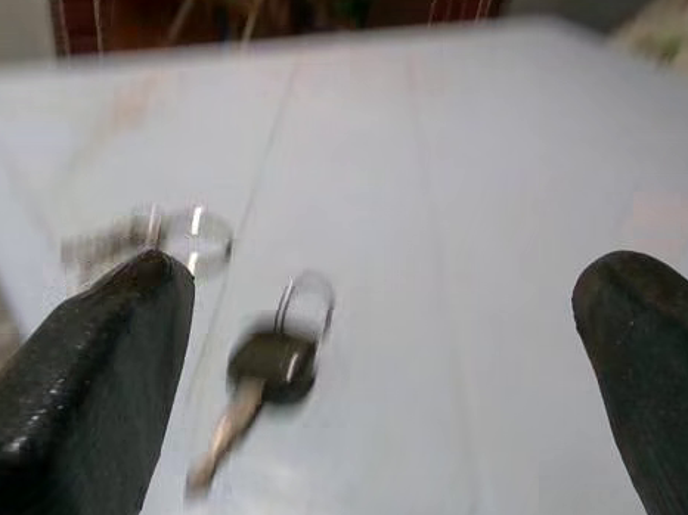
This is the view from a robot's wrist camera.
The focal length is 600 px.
Need depth of the black-headed key from the camera. I need it in centimeters. No need to be exact. Tell me briefly. (Use "N/A" if it's out of view.) -> Estimated at 24 cm.
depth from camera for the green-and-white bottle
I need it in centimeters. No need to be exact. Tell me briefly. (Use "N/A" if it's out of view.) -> N/A
What's the range from the camera to the spot at (245, 204)? I need it in centimeters. No need to be exact. Tell me briefly. -> That's 35 cm.
